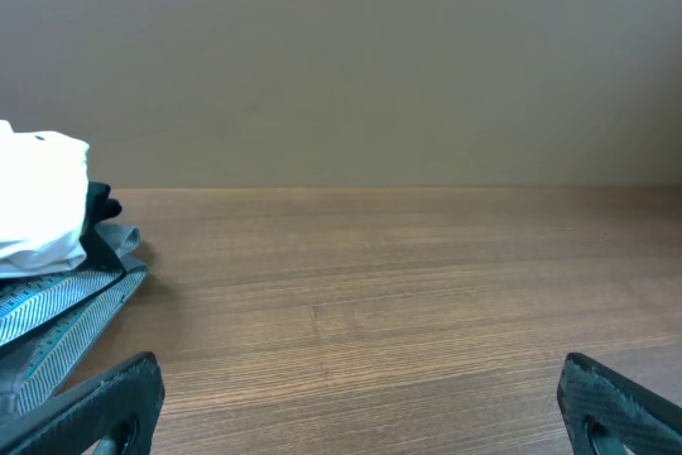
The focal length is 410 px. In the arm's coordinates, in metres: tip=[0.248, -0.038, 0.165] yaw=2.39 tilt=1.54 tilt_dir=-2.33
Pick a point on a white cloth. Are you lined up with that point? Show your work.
White cloth: at (23, 168)
Spot straight below the gripper: below the picture
Offset right in the picture ≈ -0.219 m
Offset up in the picture ≈ 0.183 m
Picture right, in the arm's axes = (cos(yaw), sin(yaw)) = (cos(2.39), sin(2.39)) = (-0.731, 0.683)
Picture up, in the arm's axes = (-sin(yaw), cos(yaw)) = (-0.683, -0.731)
Move = offset right · picture right + offset up · picture up = -0.219 · (-0.731, 0.683) + 0.183 · (-0.683, -0.731) = (0.035, -0.283) m
Target = tip + move = (0.248, -0.038) + (0.035, -0.283) = (0.283, -0.321) m
Length of the move = √(0.035² + (-0.283)²) = 0.285 m
Lined up (within 0.02 m)? 0.285 ≥ 0.02, so no
